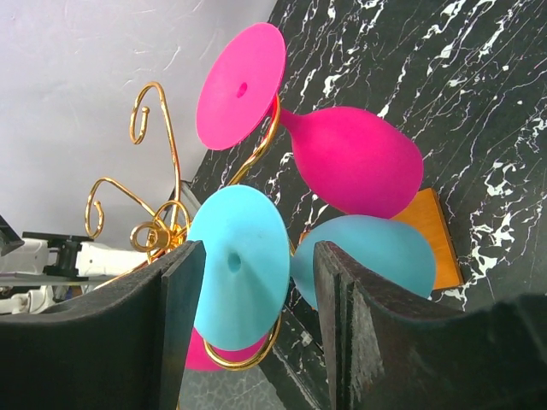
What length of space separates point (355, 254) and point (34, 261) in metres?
0.611

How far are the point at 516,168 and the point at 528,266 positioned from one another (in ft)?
0.350

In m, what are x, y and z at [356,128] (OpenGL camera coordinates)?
(0.057, 0.055, -0.230)

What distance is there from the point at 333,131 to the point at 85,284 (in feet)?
1.984

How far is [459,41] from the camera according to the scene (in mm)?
434

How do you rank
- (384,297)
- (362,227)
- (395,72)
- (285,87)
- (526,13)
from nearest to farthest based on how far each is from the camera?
1. (384,297)
2. (362,227)
3. (526,13)
4. (395,72)
5. (285,87)

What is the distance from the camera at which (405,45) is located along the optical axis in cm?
48.6

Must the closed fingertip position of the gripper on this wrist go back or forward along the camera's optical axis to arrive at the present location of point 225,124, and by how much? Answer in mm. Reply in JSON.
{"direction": "forward", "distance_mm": 37}

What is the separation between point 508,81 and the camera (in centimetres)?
38.8

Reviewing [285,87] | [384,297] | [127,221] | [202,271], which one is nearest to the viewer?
[384,297]

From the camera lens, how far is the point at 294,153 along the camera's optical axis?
0.236 meters

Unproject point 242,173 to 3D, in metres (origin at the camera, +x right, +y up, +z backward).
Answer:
(-0.017, 0.018, -0.177)

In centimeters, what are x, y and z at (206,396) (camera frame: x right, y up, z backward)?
(-13.7, -38.1, -67.4)

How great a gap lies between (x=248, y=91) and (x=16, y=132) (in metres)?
0.638

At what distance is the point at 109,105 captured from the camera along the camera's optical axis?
2.226 feet

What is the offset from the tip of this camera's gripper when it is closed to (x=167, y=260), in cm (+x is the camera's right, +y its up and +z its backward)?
(-2.7, -0.1, 3.8)

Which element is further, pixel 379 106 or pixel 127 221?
pixel 127 221

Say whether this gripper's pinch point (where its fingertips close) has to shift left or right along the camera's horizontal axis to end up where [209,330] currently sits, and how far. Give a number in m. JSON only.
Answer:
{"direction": "left", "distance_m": 0.021}

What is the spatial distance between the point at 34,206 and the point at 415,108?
2.474 feet

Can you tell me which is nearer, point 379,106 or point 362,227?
point 362,227

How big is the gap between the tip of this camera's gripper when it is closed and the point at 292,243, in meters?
0.431

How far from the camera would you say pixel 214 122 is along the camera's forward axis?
0.637 ft

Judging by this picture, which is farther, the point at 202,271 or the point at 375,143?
the point at 375,143

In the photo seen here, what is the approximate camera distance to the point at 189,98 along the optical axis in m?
0.759

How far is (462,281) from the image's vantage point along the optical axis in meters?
0.386

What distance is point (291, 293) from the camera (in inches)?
22.13

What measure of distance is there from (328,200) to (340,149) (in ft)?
0.147
